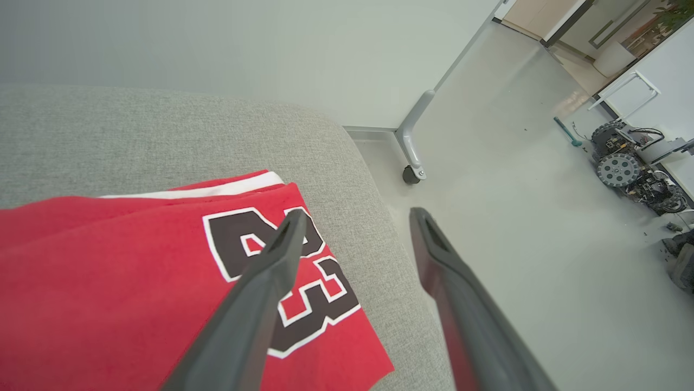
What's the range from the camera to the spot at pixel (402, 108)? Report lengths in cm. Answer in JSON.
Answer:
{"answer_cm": 84.7}
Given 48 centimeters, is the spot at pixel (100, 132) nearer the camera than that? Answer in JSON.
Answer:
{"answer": true}
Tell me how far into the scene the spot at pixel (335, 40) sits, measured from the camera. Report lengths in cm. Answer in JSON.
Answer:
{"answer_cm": 57.2}
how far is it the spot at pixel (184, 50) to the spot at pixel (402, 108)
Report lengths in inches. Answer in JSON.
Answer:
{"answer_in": 23.6}
